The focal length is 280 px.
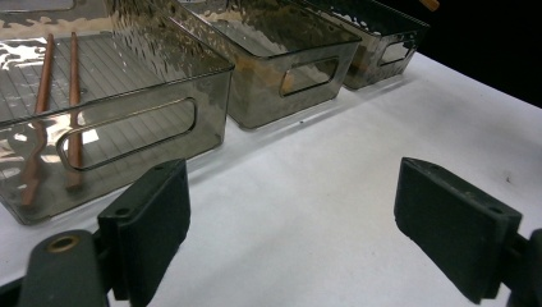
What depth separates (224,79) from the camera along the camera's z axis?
200mm

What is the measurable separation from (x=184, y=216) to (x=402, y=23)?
1.516 ft

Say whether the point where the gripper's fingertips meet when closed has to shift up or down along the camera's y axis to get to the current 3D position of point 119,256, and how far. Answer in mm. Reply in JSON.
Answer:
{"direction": "down", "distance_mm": 17}

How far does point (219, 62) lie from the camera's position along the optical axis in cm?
21.3

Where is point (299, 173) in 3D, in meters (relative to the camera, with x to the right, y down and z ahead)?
(0.026, 0.018, 0.243)

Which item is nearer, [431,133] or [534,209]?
[534,209]

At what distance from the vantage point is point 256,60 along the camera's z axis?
0.22m

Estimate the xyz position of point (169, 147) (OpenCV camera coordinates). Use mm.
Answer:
(-74, -4, 204)

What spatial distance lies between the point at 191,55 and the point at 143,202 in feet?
0.66

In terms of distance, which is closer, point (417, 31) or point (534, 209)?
point (534, 209)

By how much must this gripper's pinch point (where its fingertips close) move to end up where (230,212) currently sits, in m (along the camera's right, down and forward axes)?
(-0.039, 0.037, 0.088)

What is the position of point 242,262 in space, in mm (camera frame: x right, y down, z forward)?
(-17, 70, 175)

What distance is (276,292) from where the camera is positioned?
0.17 metres

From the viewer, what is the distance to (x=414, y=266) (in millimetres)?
196

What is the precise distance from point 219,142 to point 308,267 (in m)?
0.13

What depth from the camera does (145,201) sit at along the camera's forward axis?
0.227 feet

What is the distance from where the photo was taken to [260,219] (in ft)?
0.66

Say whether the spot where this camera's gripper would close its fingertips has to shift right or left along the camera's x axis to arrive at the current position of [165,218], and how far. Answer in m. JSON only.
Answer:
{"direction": "left", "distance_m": 0.040}

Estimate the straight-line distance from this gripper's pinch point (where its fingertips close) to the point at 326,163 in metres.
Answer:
0.15

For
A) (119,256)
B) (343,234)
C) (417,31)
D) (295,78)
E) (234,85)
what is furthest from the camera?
(417,31)

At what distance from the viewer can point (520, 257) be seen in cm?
6.1

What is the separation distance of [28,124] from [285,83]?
0.654 ft

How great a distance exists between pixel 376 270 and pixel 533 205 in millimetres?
209

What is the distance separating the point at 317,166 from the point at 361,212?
0.182 feet

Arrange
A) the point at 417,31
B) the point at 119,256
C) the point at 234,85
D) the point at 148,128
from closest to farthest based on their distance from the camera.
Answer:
1. the point at 119,256
2. the point at 148,128
3. the point at 234,85
4. the point at 417,31

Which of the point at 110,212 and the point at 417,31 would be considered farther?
the point at 417,31

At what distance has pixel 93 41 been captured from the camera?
0.34 meters
